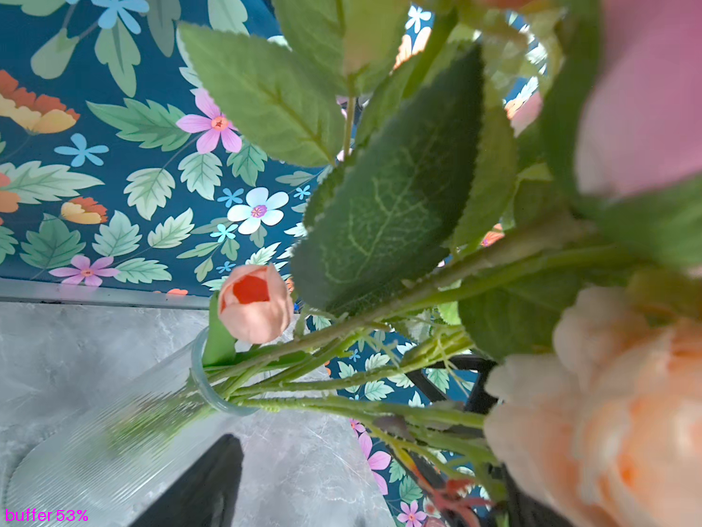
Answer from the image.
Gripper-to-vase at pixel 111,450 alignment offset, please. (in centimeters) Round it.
left: 19; down: 12
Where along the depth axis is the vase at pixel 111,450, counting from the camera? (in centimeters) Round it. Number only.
23
